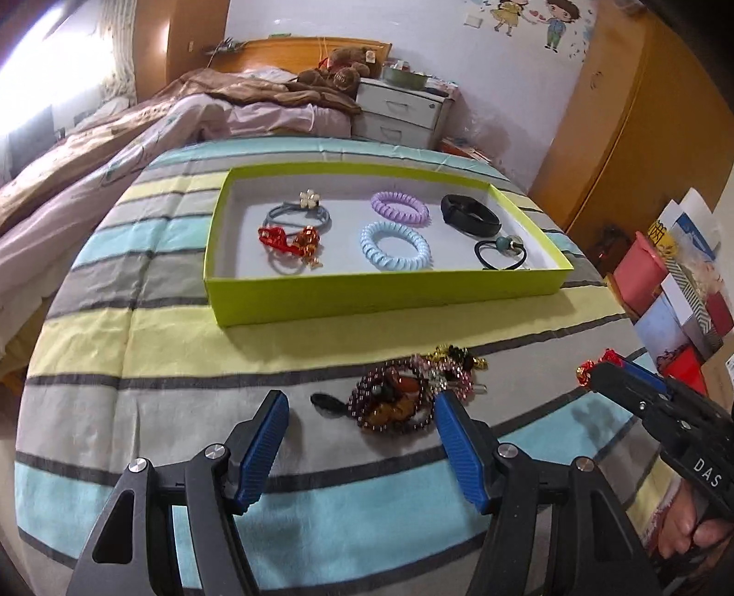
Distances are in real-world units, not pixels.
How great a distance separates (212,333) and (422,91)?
1.325 meters

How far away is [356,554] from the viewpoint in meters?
0.078

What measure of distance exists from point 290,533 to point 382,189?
0.278 metres

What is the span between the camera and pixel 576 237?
80.9cm

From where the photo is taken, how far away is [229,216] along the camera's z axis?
194 mm

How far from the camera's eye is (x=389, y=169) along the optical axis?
25.8 centimetres

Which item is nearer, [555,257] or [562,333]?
[562,333]

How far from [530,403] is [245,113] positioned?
1.019 m

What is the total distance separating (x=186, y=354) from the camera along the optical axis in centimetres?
12.3

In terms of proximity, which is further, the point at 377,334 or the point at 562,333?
the point at 562,333

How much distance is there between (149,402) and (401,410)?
122mm

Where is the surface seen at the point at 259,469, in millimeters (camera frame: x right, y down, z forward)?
(-34, 54, 73)

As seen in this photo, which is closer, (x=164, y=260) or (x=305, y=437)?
(x=305, y=437)

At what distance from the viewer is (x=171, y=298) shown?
0.465 ft

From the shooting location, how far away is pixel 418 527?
8.9 cm

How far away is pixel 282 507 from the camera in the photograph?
87 millimetres

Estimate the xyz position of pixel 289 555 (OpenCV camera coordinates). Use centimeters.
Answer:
(-3.0, 9.9, 7.2)

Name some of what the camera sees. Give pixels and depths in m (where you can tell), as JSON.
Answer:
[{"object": "smooth black band", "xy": [470, 214]}, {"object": "flower", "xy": [300, 212], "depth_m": 0.223}, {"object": "bed cover", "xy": [135, 330], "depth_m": 0.121}, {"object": "blue coil ring", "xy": [395, 245]}, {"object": "round bead", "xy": [502, 242], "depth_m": 0.242}, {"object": "purple coil ring", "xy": [399, 208]}]
